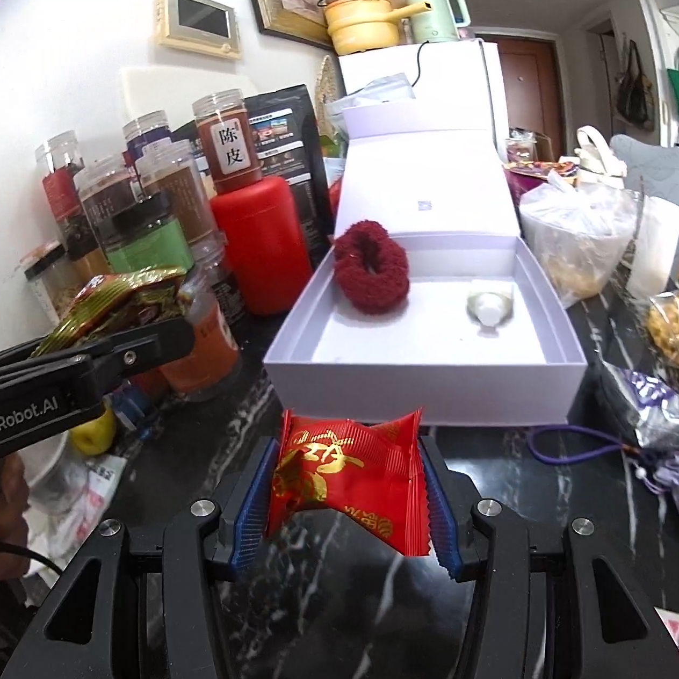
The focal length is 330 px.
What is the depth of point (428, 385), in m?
0.209
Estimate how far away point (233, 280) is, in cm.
34.1
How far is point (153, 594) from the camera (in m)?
0.151
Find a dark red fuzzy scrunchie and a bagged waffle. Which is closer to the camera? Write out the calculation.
Dark red fuzzy scrunchie: at (372, 268), depth ≈ 33.7 cm
Bagged waffle: at (348, 467), depth ≈ 9.4 cm
Comparison: 9.4 < 33.7
Answer: bagged waffle
